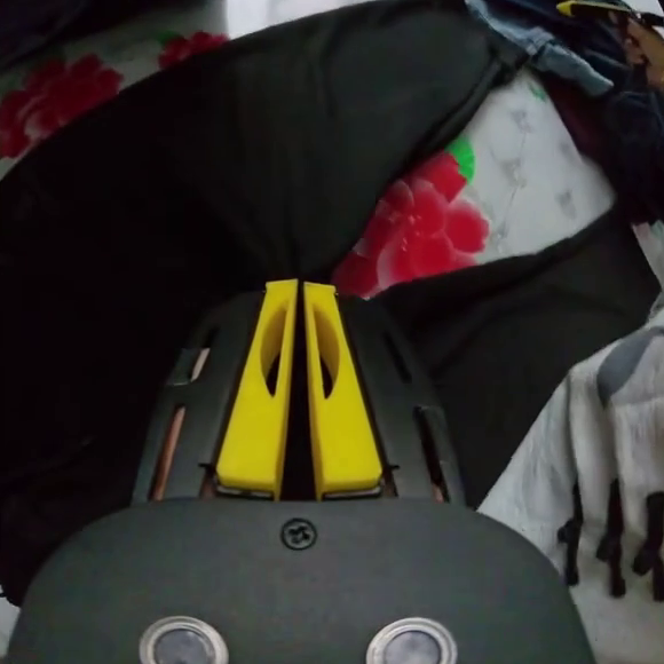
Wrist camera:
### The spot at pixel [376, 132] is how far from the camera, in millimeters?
226 millimeters

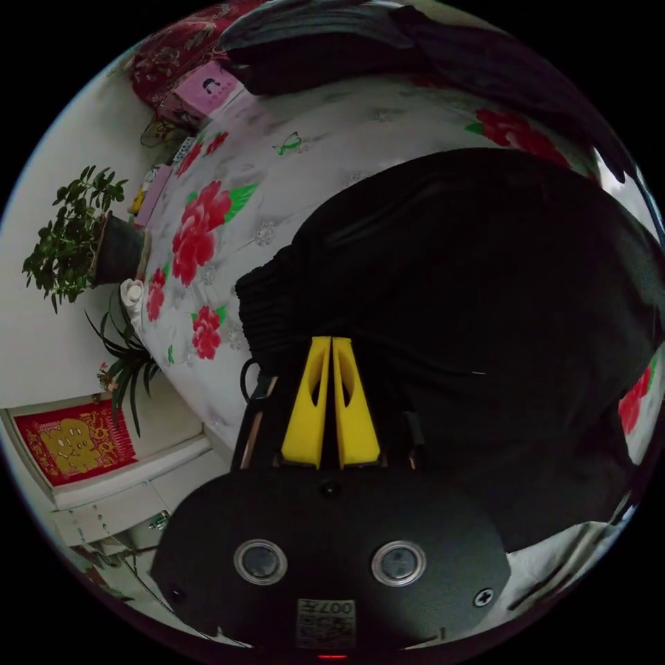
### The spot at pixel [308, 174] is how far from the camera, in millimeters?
186 millimeters

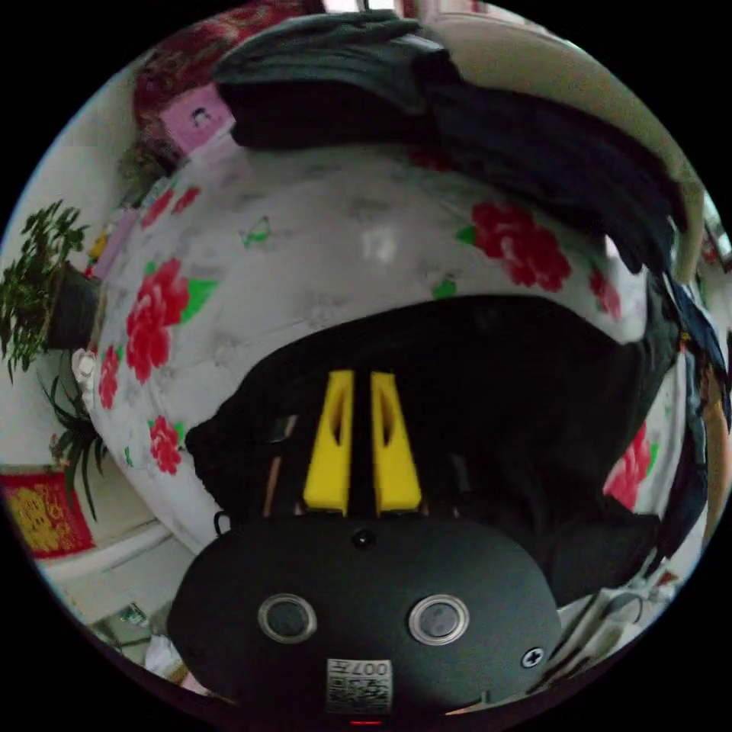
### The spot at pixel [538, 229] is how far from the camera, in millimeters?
196 millimeters

